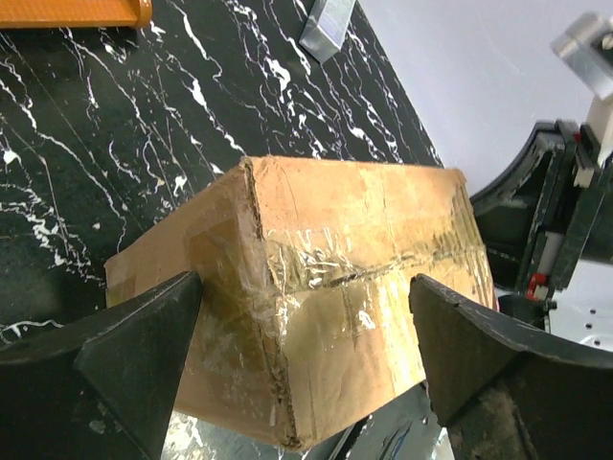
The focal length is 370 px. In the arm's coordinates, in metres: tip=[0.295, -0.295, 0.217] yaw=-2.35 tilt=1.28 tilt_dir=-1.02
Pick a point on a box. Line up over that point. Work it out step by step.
Box: at (305, 249)
Going straight down, the gripper lands at: (303, 281)
Error right in the picture: about -0.009 m
Error up in the picture: about 0.009 m
Picture right, in the arm's axes = (cos(yaw), sin(yaw)) = (cos(-2.35), sin(-2.35)) = (-0.703, -0.711)
Picture up, in the arm's axes = (-sin(yaw), cos(yaw)) = (0.711, -0.703)
Move = error right * picture right + error up * picture up = -0.009 * (-0.703, -0.711) + 0.009 * (0.711, -0.703) = (0.013, 0.000) m
New position = tip + move = (0.295, -0.295) + (0.013, 0.000) = (0.308, -0.295) m
Length of the move = sqrt(0.013^2 + 0.000^2) = 0.013 m
Lined up before moving (within 0.02 m)? 0.013 < 0.02, so yes
